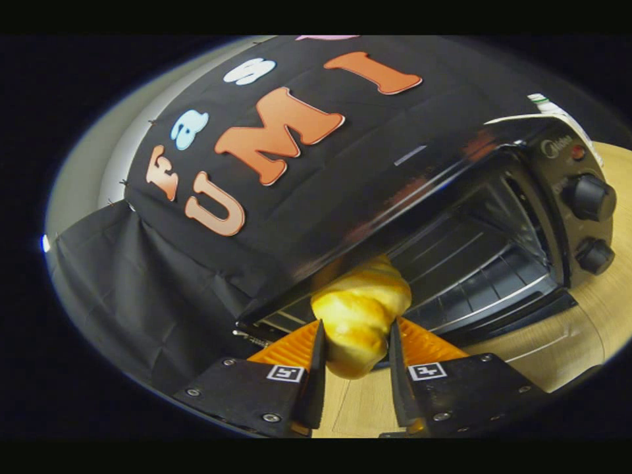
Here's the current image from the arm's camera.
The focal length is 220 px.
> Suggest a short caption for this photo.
Gripper holding bread by a toaster oven
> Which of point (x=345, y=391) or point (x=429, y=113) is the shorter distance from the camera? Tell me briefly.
point (x=345, y=391)
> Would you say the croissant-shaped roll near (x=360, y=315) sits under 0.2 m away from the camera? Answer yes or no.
yes
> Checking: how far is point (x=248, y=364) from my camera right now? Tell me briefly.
0.072 m or so.
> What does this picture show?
A gripper with orange and black fingers holds a golden bread roll in front of a black toaster oven on a light wooden table, with a black cloth and colourful letters behind it.
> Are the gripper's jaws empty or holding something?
They are holding something between them.
